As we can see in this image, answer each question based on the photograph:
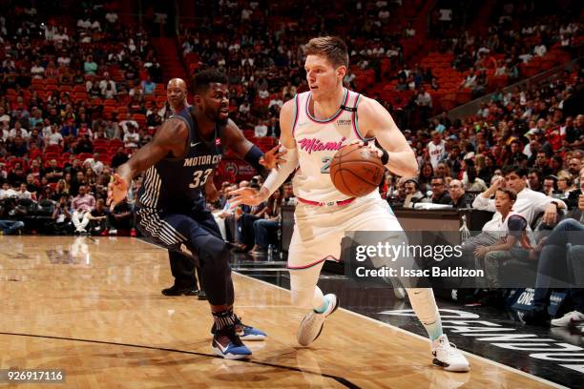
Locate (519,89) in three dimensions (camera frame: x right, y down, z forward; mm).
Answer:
(5861, -2715, 18281)

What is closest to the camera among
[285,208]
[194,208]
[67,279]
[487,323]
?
[194,208]

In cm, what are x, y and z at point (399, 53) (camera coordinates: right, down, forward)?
(365, -478, 2412)

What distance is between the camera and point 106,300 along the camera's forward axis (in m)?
7.05

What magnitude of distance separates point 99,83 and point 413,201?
14.2 metres

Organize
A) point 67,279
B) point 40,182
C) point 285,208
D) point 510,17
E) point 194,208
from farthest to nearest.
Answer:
point 510,17 > point 40,182 > point 285,208 > point 67,279 > point 194,208

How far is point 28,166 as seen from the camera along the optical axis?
1777 centimetres

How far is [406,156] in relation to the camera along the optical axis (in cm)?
410

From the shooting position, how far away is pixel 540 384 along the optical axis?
12.7ft

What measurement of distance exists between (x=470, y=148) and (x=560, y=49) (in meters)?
6.73

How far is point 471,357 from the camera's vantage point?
4566mm

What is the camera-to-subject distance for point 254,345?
4.94m

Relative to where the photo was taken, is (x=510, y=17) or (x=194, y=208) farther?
(x=510, y=17)

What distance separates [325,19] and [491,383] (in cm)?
2358

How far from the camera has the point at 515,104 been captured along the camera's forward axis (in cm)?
1639

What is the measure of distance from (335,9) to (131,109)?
391 inches

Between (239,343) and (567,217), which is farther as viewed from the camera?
(567,217)

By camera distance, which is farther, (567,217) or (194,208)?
(567,217)

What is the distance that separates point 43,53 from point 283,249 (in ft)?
43.3

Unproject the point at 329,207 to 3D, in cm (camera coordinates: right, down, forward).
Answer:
(23, 8, 441)

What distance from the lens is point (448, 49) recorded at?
24.2m

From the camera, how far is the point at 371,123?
14.3 feet

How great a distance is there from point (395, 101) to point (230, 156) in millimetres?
5929
